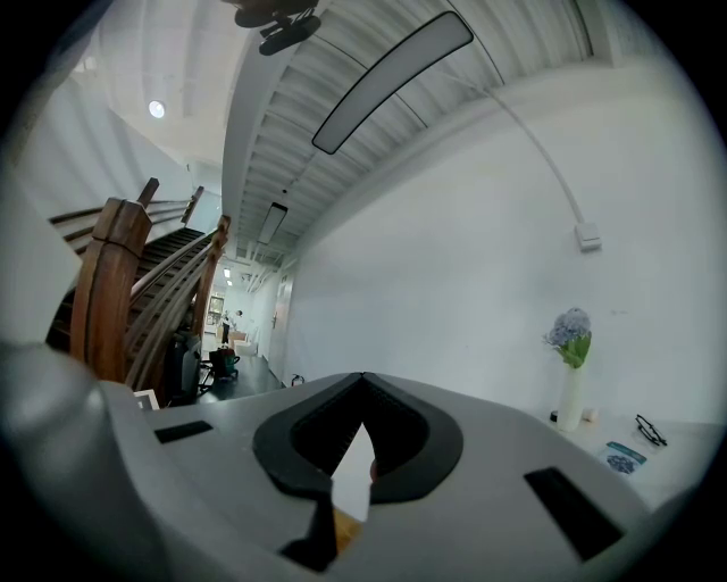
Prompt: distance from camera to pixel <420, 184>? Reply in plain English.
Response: The distance from the camera to pixel <420, 184> is 1.0 m.

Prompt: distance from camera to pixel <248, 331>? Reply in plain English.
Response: The distance from the camera to pixel <248, 331> is 4.0 m.

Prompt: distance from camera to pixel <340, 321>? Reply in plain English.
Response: The distance from the camera to pixel <340, 321> is 1.4 m.

